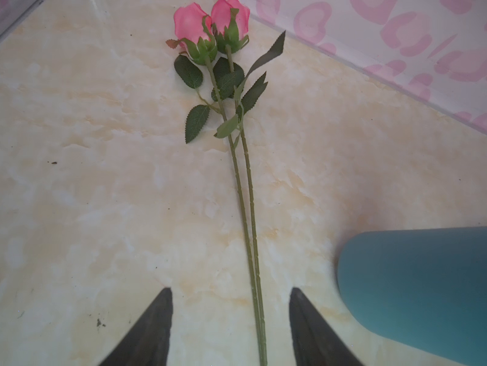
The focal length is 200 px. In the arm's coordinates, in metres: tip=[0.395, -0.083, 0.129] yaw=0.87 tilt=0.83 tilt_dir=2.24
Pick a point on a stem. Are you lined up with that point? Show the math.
Stem: at (207, 61)
Spot straight below the gripper: (201, 280)
Offset right in the image ≈ -0.006 m (measured parallel to the ground, though from here the point appears right of the landing spot)
Offset up in the image ≈ 0.224 m
Image right, in the arm's axes = (cos(yaw), sin(yaw)) = (cos(0.87), sin(0.87)) = (0.645, 0.764)
Image up, in the arm's axes = (-sin(yaw), cos(yaw)) = (-0.764, 0.645)
Move = offset right × image right + offset up × image up = -0.006 × (0.645, 0.764) + 0.224 × (-0.764, 0.645) = (-0.175, 0.140) m
Goal = tip + move = (0.395, -0.083) + (-0.175, 0.140) = (0.220, 0.057) m
Length of the move = √((-0.175)² + 0.140²) = 0.224 m
Lined up (within 0.02 m)? 0.224 ≥ 0.02, so no
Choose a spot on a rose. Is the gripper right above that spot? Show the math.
Rose: at (229, 13)
Spot straight below the gripper: (201, 280)
Offset right in the image ≈ 0.015 m
Offset up in the image ≈ 0.265 m
Image right, in the arm's axes = (cos(yaw), sin(yaw)) = (cos(0.87), sin(0.87)) = (0.645, 0.764)
Image up, in the arm's axes = (-sin(yaw), cos(yaw)) = (-0.764, 0.645)
Move = offset right × image right + offset up × image up = 0.015 × (0.645, 0.764) + 0.265 × (-0.764, 0.645) = (-0.193, 0.182) m
Goal = tip + move = (0.395, -0.083) + (-0.193, 0.182) = (0.202, 0.099) m
Length of the move = √((-0.193)² + 0.182²) = 0.265 m
Lined up (within 0.02 m)? 0.265 ≥ 0.02, so no
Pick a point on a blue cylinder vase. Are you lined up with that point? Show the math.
Blue cylinder vase: at (435, 288)
Spot straight below the gripper: (201, 280)
Offset right in the image ≈ 0.149 m
Offset up in the image ≈ -0.001 m
Image right, in the arm's axes = (cos(yaw), sin(yaw)) = (cos(0.87), sin(0.87)) = (0.645, 0.764)
Image up, in the arm's axes = (-sin(yaw), cos(yaw)) = (-0.764, 0.645)
Move = offset right × image right + offset up × image up = 0.149 × (0.645, 0.764) + (-0.001) × (-0.764, 0.645) = (0.097, 0.113) m
Goal = tip + move = (0.395, -0.083) + (0.097, 0.113) = (0.492, 0.030) m
Length of the move = √(0.097² + 0.113²) = 0.149 m
Lined up (within 0.02 m)? 0.149 ≥ 0.02, so no
